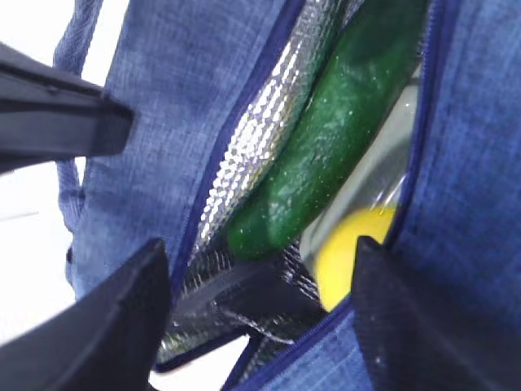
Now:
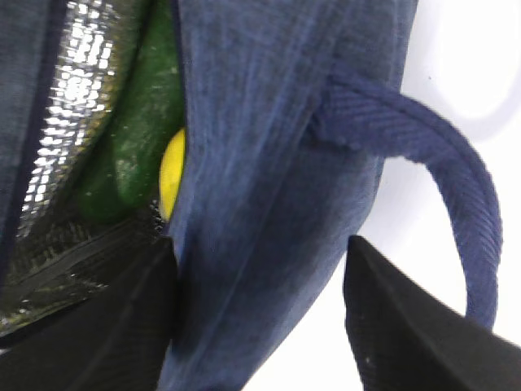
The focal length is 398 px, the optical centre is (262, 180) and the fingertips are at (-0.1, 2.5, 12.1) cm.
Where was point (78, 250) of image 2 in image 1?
[221, 279]
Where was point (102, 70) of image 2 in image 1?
[273, 121]
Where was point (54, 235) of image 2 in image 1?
[203, 264]
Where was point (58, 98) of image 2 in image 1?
[231, 145]
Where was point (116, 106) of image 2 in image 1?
[279, 154]
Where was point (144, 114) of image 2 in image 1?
[305, 163]
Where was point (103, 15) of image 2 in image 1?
[285, 71]
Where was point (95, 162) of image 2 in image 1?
[251, 204]
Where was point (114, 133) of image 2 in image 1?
[273, 177]
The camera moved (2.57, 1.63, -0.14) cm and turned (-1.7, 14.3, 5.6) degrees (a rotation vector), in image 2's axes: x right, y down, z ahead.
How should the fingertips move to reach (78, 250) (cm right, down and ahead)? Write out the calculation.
In image 1: (221, 279)
Lens distortion: small
Without the rotation = (221, 279) rotated by (1.7, -14.3, -5.6) degrees = (127, 280)
Disparity in x = 127 - 78 = 49 px
Pixels from centre = 127 - 262 = -135 px
Depth = (focal length · move right - pixels from centre · move ahead) / disparity = (398 · 2.57 - (-135) · (-0.14)) / 49 = (1022.86 - 18.9) / 49 = 1003.96 / 49 = 20.5 cm
Right of the camera ≈ -9.3 cm
Down from the camera ≈ 3.5 cm
Offset = (right, down, depth) - fingertips = (-9.3, 3.5, 20.5) - (-0.1, 2.5, 12.1) = (-9.2, 1.0, 8.4) cm
Between the fingers? no
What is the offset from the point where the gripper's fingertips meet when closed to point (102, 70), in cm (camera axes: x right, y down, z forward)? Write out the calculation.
In image 1: (273, 121)
Lens distortion: small
Without the rotation = (273, 121) rotated by (1.7, -14.3, -5.6) degrees = (165, 111)
Disparity in x = 165 - 102 = 63 px
Pixels from centre = 165 - 262 = -97 px
Depth = (focal length · move right - pixels from centre · move ahead) / disparity = (398 · 2.57 - (-97) · (-0.14)) / 63 = (1022.86 - 13.58) / 63 = 1009.28 / 63 = 16.0 cm
Right of the camera = (x - centre x) · depth / focal length = (102 - 262) · 16.0 / 398 = -6.4 cm
Down from the camera = (y - centre y) · depth / focal length = (70 - 180) · 16.0 / 398 = -4.4 cm
Offset = (right, down, depth) - fingertips = (-6.4, -4.4, 16.0) - (-0.1, 2.5, 12.1) = (-6.3, -6.9, 3.9) cm
Between the fingers? no
